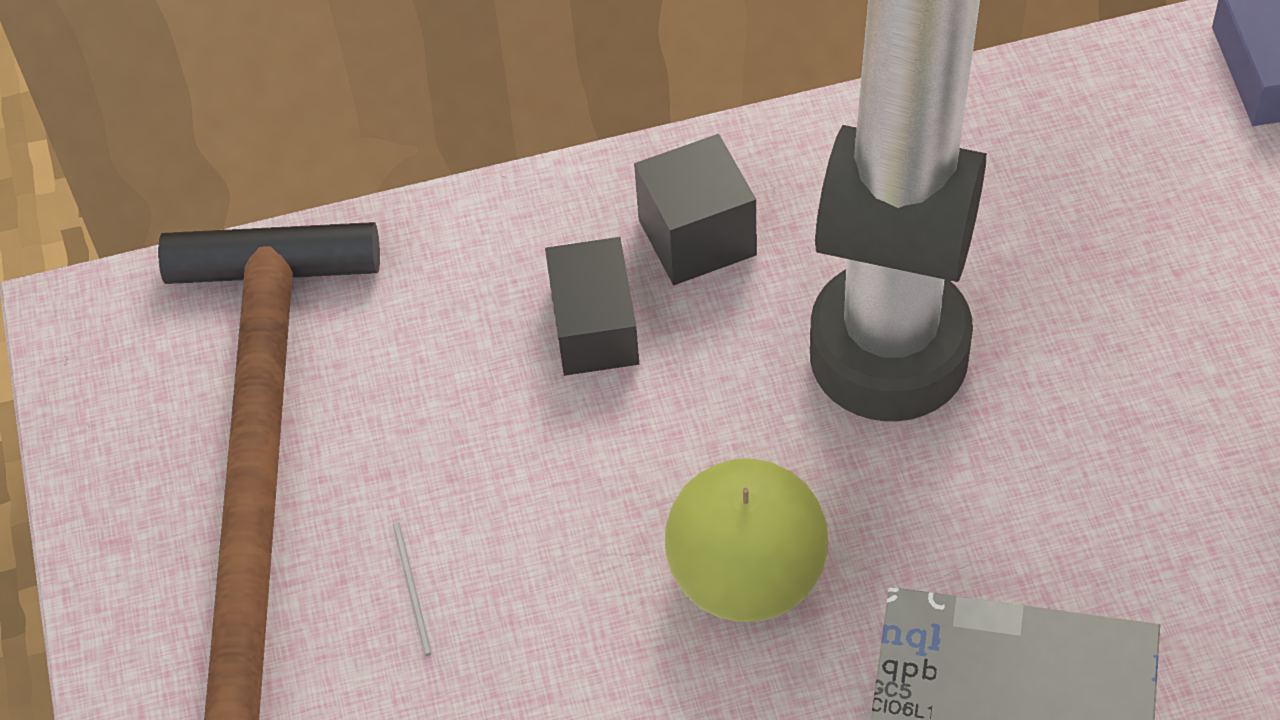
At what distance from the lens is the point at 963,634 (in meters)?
0.935

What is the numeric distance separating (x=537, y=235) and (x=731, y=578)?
0.260m

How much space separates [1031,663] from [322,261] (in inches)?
16.77

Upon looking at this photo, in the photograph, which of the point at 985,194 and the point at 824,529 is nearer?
the point at 824,529

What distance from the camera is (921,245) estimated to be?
0.980m

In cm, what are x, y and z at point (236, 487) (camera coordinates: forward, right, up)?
(105.7, -19.2, -6.1)

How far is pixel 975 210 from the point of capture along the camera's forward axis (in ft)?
3.317

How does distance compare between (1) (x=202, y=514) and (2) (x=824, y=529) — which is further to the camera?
(1) (x=202, y=514)

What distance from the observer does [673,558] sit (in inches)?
39.46

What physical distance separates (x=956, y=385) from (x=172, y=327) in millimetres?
400

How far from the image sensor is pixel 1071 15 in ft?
5.844

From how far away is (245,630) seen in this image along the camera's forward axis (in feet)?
3.329

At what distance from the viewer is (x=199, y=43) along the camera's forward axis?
155.4cm

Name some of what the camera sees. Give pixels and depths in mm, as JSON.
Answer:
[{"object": "block", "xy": [696, 209], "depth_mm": 1109}, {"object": "hammer", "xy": [256, 421], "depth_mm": 1077}]

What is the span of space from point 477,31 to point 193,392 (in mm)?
570

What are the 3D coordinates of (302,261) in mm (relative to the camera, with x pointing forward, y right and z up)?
(1137, -172, 50)

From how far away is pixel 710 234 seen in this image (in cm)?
111.9

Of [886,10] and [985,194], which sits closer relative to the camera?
[886,10]
